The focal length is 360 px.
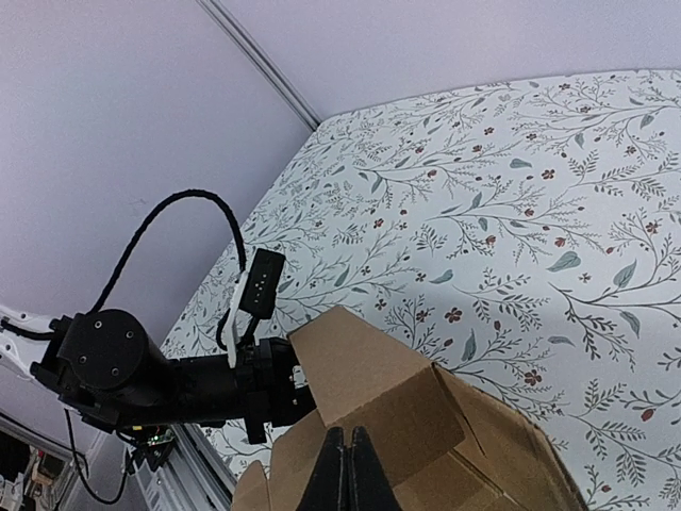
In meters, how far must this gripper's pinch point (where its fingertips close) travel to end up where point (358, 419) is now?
0.03

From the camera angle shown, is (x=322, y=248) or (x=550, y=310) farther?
(x=322, y=248)

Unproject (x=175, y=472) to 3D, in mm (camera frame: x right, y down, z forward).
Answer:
(-243, 319, 424)

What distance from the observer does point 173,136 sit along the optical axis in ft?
2.31

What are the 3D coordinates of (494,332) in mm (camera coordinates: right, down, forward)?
(137, 72, 303)

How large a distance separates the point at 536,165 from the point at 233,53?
73.0 centimetres

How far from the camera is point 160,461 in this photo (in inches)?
17.53

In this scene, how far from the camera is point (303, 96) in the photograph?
867mm

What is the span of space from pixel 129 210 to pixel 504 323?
70.6cm

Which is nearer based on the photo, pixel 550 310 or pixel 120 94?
pixel 550 310

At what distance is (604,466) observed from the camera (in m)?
0.18

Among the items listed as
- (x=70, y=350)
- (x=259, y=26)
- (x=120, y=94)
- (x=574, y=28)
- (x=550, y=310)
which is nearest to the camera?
(x=70, y=350)

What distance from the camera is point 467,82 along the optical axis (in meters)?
0.58

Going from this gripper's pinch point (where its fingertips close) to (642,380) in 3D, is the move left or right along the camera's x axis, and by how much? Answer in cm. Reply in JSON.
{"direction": "right", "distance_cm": 22.3}

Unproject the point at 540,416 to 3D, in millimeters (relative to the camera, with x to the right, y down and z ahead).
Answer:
(153, 126, 233)

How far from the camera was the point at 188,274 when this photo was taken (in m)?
0.76

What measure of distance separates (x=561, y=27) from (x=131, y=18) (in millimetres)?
824

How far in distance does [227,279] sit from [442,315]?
0.45m

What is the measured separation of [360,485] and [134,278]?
2.492 ft

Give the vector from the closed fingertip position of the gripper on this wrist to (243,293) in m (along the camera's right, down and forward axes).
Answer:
(-0.076, -0.023, 0.173)

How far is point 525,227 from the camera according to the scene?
348mm

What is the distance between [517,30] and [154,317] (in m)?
0.88

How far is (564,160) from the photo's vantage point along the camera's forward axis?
0.36 m

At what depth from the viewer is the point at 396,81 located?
26.50 inches

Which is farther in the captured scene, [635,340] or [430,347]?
[430,347]

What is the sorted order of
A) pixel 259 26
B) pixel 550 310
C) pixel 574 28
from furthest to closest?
pixel 259 26 > pixel 574 28 > pixel 550 310

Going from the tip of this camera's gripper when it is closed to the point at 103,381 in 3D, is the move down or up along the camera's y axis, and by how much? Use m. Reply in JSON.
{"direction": "down", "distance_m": 0.028}
